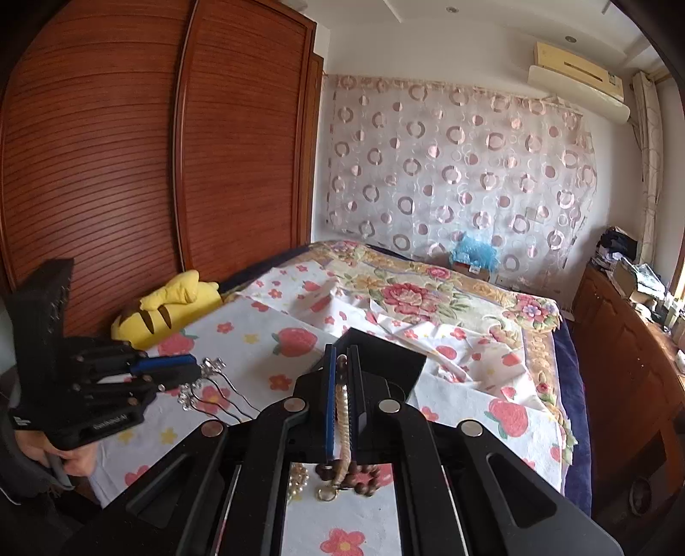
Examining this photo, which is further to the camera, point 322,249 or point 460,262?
point 460,262

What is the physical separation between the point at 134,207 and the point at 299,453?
0.971 meters

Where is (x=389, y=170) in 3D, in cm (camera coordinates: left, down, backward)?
(-39.0, -96.6, -198.6)

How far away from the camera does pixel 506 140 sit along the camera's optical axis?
1.438 m

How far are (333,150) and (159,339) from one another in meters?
2.114

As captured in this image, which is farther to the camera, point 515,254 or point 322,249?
point 515,254

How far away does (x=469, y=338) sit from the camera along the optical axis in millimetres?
920

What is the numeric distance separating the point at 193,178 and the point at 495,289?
1.498 meters

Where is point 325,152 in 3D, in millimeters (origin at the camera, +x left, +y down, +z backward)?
(146, -1234, -2171)

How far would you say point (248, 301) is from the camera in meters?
0.558

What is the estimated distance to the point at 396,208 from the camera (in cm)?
209.3

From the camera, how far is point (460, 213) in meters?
1.870

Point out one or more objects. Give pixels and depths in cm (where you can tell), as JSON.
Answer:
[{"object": "hairpin", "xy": [206, 380]}, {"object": "wardrobe", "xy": [128, 171], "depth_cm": 59.1}, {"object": "pearl necklace", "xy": [342, 421]}, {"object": "dark wooden bead bracelet", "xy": [355, 474]}]

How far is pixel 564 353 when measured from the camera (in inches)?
31.73

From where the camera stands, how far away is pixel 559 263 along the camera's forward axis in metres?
1.532

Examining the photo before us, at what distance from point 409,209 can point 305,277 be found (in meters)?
1.278

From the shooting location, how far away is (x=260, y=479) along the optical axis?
0.050m

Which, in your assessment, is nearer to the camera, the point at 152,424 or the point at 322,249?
the point at 152,424
